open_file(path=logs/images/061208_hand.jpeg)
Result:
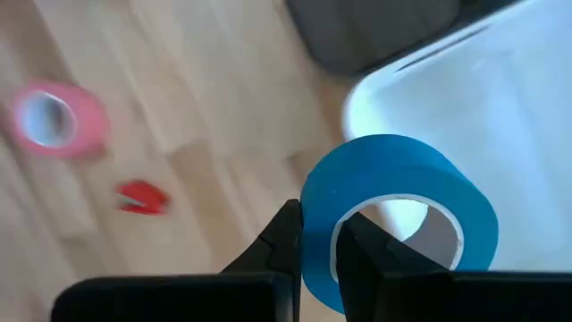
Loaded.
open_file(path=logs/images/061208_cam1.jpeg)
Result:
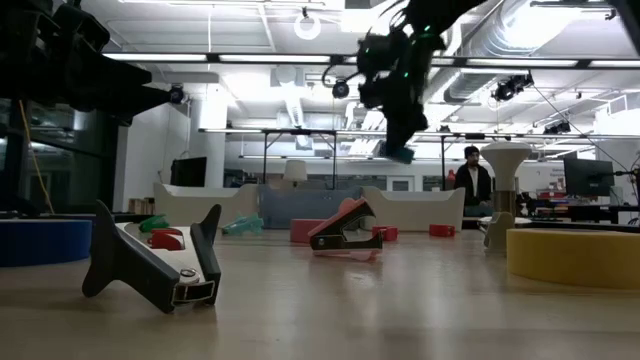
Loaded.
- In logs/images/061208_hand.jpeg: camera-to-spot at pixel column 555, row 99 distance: 212 mm.
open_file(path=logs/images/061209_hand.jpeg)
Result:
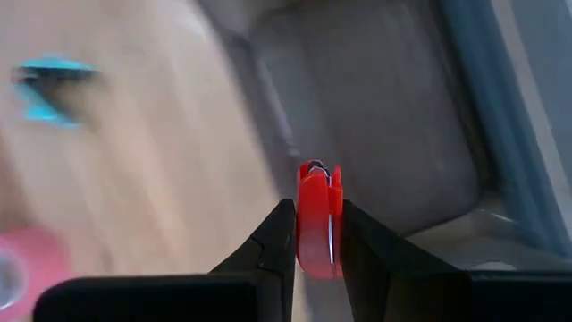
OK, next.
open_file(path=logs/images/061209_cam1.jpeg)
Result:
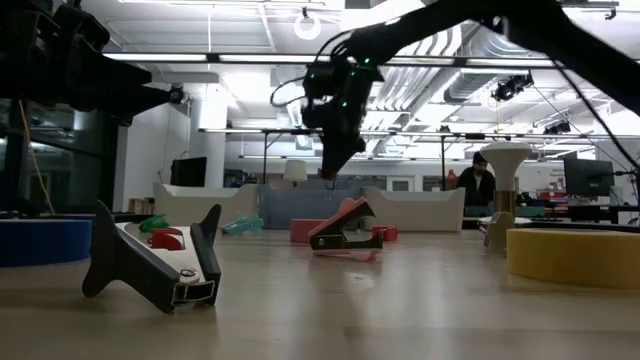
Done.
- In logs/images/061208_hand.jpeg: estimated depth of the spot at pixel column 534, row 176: 219 mm.
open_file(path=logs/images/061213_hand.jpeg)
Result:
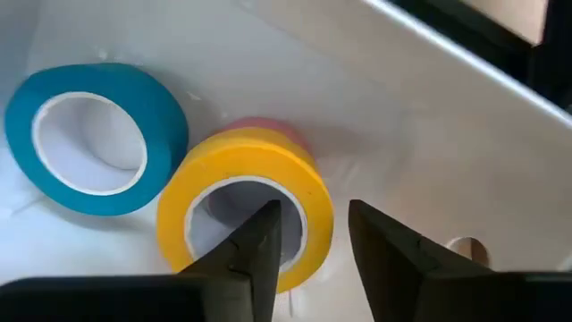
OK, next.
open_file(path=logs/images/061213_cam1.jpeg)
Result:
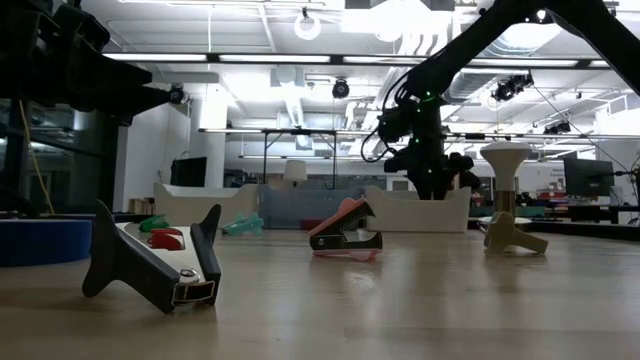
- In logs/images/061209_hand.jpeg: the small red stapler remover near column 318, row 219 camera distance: 91 mm.
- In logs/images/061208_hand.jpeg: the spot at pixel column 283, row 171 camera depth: 238 mm.
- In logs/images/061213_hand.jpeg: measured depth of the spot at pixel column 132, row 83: 105 mm.
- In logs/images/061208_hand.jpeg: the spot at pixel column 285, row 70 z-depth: 229 mm.
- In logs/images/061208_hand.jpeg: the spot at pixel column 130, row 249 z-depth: 257 mm.
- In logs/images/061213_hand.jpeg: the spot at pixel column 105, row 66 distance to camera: 107 mm.
